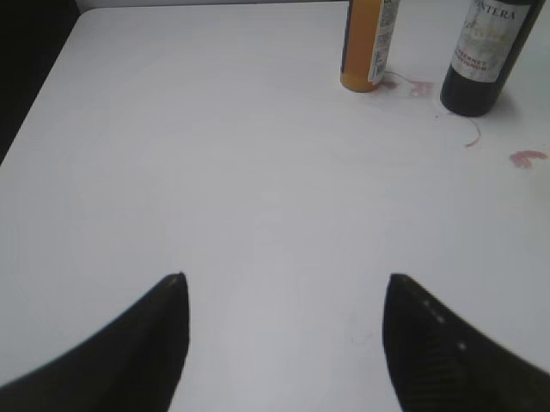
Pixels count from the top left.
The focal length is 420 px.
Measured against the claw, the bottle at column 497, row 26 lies right.
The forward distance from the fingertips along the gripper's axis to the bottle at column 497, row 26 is 31.2 cm.
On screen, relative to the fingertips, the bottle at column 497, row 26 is higher.
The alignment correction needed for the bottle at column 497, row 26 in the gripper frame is 19.4 cm right and 8.0 cm up.
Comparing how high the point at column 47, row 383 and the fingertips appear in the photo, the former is lower.
